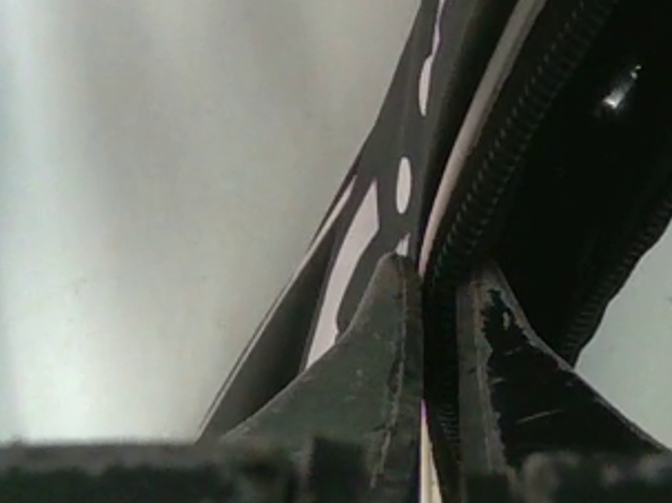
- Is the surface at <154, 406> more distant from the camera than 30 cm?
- Yes.
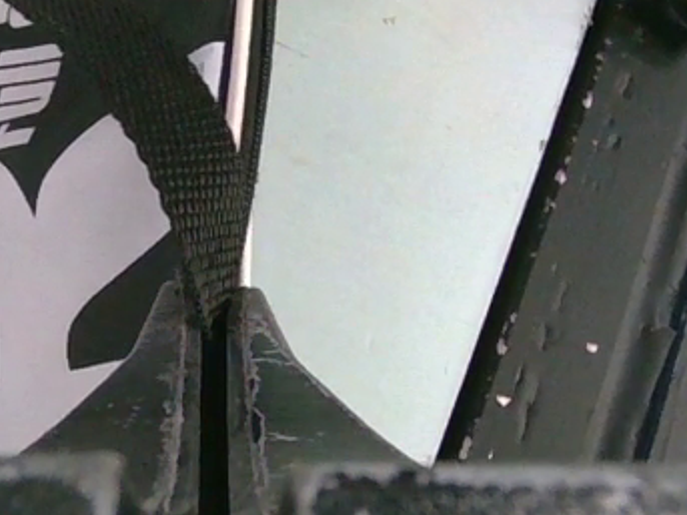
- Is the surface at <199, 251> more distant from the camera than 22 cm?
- No.
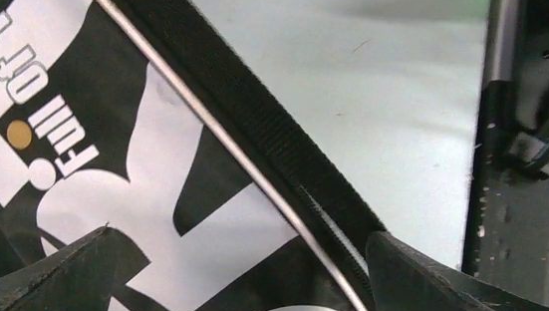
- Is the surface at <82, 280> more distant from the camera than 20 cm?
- No.
